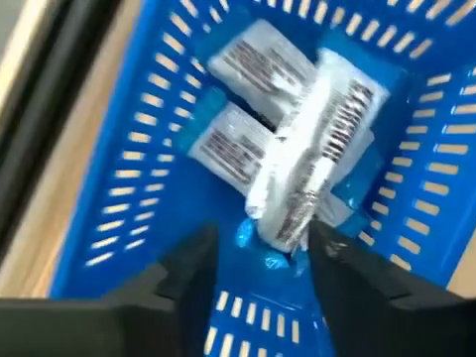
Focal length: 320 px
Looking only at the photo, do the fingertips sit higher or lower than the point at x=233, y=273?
Higher
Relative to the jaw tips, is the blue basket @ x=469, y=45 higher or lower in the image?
Higher
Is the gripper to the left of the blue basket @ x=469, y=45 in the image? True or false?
True
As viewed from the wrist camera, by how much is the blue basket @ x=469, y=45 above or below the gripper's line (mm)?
62 mm up
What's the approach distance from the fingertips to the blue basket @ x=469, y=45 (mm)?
19 mm
